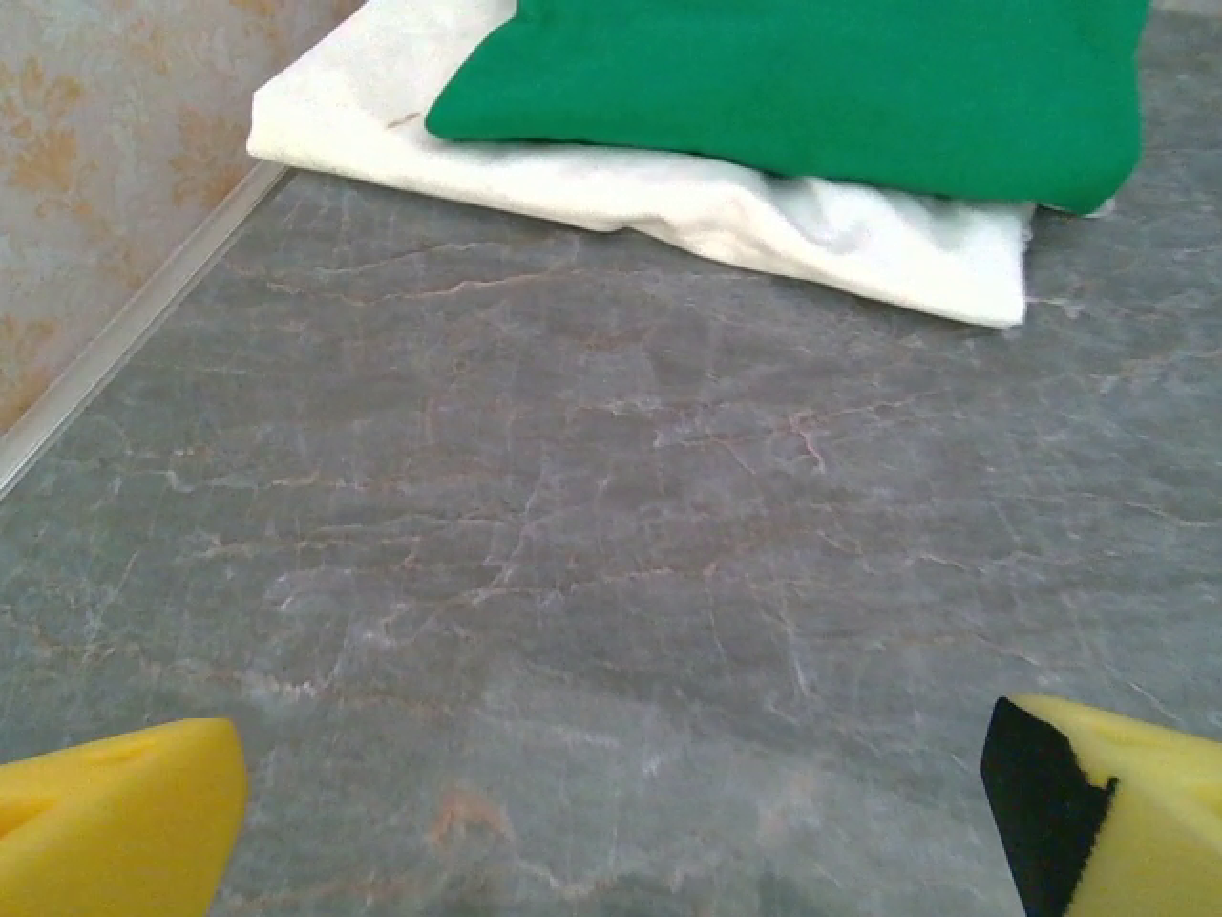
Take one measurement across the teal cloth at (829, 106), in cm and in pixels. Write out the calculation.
True span ≈ 24.6 cm
Endpoints: (432, 106), (1138, 106)
Span in pixels = 1138 − 432 = 706 px
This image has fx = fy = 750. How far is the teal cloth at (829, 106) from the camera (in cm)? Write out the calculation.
Depth = focal length × true span ÷ span in pixels = 750 × 24.6 ÷ 706 = 26.1 cm
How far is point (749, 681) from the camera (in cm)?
18.8
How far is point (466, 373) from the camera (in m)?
0.24
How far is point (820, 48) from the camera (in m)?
0.27
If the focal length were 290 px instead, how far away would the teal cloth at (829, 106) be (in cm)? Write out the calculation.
Depth = focal length × true span ÷ span in pixels = 290 × 24.6 ÷ 706 = 10.1 cm
